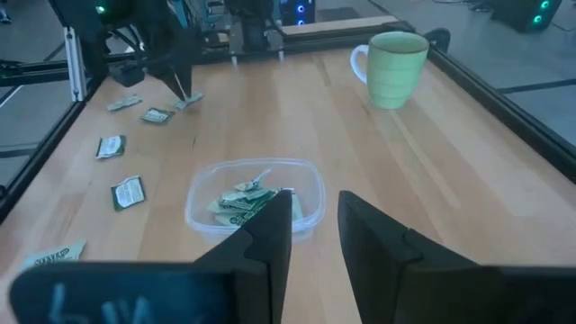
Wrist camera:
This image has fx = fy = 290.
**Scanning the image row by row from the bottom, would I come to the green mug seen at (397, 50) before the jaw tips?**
no

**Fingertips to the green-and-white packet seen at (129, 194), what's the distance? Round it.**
35 centimeters

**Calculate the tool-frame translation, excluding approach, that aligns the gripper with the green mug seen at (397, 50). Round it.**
15 centimeters right, then 6 centimeters up

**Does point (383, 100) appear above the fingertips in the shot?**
yes

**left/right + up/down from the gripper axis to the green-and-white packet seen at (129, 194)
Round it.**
22 centimeters left, then 12 centimeters down

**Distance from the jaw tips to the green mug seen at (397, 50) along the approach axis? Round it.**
36 centimeters

